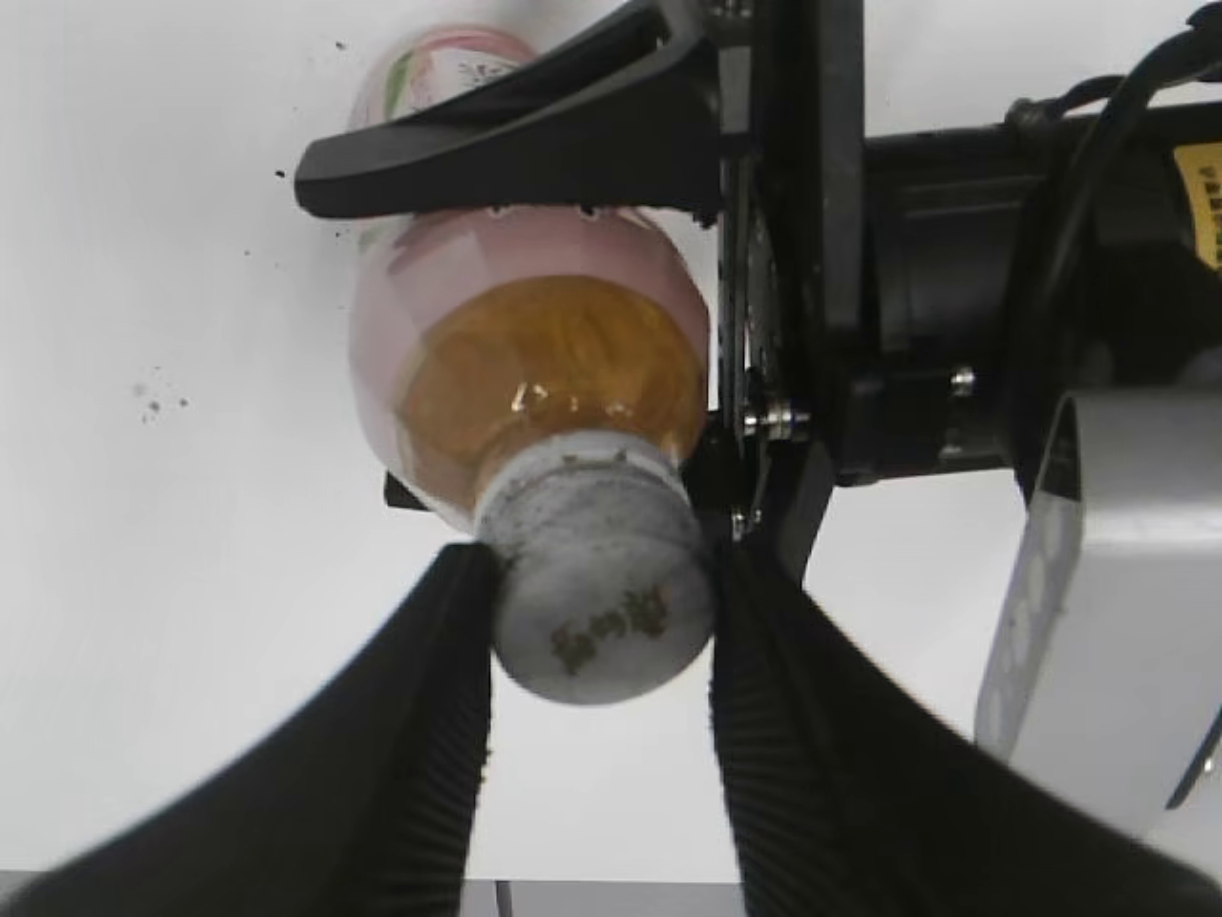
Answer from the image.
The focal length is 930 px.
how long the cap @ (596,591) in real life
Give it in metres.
That's around 0.036 m.

